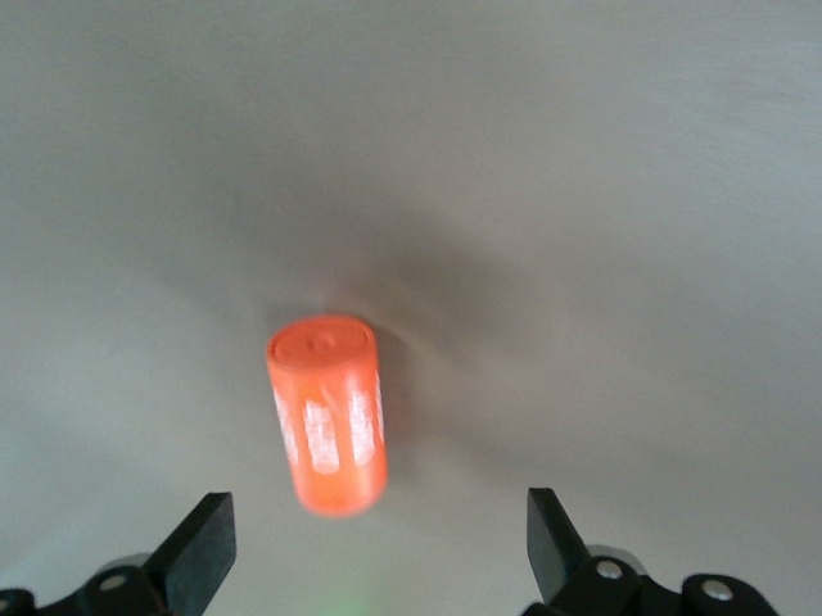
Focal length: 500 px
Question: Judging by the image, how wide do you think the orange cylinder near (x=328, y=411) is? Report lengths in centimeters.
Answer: 4.4 centimeters

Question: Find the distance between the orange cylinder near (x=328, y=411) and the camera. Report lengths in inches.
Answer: 8.1 inches

